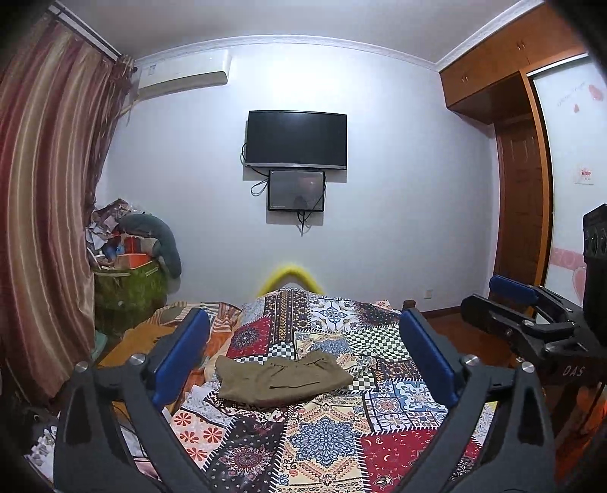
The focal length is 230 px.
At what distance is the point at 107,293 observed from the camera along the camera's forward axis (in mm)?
1149

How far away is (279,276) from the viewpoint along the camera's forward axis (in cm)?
171.9

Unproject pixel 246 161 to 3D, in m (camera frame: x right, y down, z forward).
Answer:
(-0.409, -0.583, 1.527)

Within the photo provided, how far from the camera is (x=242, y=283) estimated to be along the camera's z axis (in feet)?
5.643

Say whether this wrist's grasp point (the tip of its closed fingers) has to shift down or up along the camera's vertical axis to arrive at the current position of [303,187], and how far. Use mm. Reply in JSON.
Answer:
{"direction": "up", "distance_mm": 433}

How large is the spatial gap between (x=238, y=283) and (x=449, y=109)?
2.507 meters

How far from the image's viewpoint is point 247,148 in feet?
4.968

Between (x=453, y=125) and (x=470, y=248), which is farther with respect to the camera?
(x=470, y=248)

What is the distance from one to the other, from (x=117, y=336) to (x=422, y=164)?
281.9cm

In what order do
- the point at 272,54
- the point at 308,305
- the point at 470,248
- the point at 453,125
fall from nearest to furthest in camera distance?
the point at 308,305, the point at 272,54, the point at 453,125, the point at 470,248

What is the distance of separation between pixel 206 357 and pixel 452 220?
7.024 feet

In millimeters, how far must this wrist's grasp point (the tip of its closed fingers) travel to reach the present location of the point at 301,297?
876

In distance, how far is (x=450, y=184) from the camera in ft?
5.820

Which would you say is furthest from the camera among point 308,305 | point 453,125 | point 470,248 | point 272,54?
point 470,248

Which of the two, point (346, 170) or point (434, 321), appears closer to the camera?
point (346, 170)

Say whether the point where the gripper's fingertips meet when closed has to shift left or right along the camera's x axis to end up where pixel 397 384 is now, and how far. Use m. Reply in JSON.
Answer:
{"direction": "right", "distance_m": 0.240}

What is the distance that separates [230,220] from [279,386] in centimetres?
137.2

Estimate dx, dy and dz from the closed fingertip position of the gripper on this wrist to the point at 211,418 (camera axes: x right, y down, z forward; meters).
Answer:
(-0.197, 0.334, 0.234)

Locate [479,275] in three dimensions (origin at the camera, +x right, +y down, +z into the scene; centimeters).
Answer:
(187.3, 33.2, 196.9)

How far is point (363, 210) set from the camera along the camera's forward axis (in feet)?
5.673

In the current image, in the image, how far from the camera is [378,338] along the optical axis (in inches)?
29.37

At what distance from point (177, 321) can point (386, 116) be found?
202.1 cm

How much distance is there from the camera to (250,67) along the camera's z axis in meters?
1.461

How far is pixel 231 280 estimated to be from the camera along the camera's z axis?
170.8 cm

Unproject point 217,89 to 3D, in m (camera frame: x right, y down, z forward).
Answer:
(-0.698, -1.247, 1.474)

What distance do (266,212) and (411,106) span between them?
1561 millimetres
